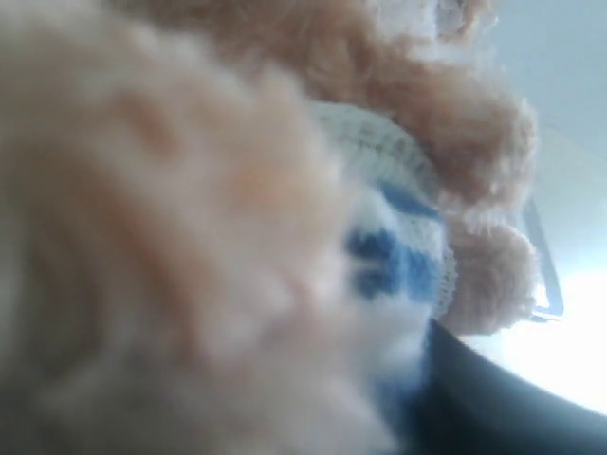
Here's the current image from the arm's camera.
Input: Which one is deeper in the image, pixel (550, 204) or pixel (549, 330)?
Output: Pixel (550, 204).
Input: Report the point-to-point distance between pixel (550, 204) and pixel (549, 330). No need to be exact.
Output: 24 cm.
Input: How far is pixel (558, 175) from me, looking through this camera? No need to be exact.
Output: 81 cm.
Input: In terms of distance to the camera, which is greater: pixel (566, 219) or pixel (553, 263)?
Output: Pixel (566, 219).
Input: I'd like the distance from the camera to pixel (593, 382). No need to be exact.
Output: 60 cm.
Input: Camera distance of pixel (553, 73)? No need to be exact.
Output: 73 cm.
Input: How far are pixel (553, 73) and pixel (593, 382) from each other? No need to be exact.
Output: 45 cm.
